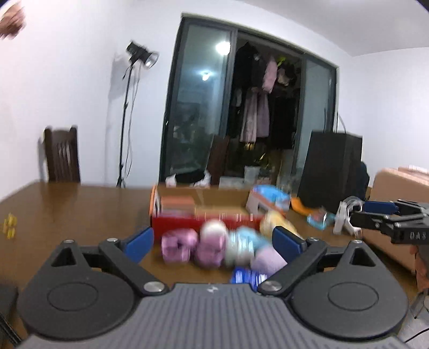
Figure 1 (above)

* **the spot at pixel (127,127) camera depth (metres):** 1.8
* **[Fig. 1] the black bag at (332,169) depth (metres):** 0.7
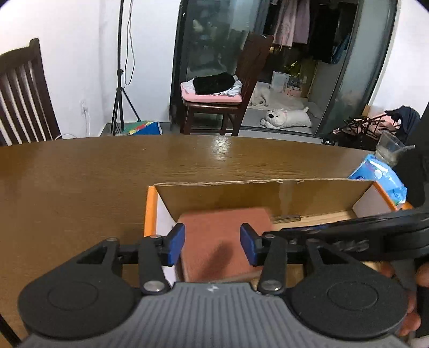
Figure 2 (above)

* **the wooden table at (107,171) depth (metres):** 0.3
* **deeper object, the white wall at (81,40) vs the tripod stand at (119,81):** tripod stand
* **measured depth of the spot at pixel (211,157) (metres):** 0.3
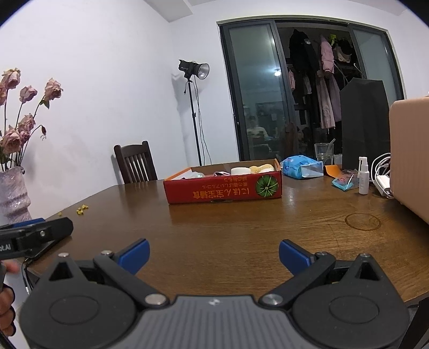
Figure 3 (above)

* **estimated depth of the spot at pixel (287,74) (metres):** 1.8
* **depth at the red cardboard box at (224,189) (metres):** 0.5
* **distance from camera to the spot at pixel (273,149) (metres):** 2.2
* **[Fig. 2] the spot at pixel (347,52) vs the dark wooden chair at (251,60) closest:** dark wooden chair at (251,60)
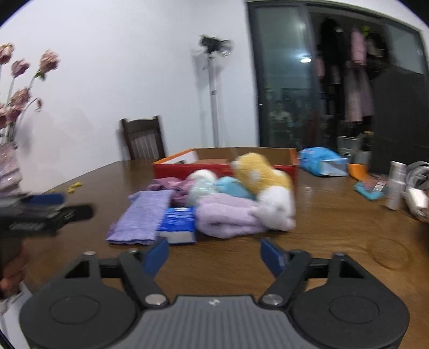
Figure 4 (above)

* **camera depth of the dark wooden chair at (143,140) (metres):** 1.2
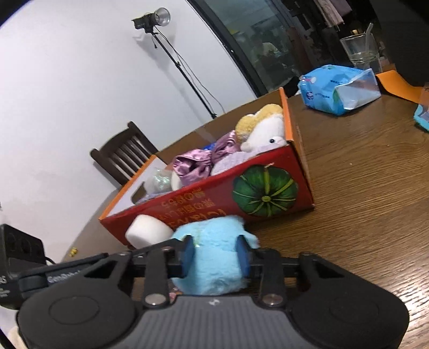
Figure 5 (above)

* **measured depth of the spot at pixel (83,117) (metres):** 0.9
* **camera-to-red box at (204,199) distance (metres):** 0.2
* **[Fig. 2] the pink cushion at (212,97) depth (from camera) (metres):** 1.2
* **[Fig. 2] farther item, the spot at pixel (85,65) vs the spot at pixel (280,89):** spot at pixel (280,89)
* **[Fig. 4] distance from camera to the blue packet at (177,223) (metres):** 0.3
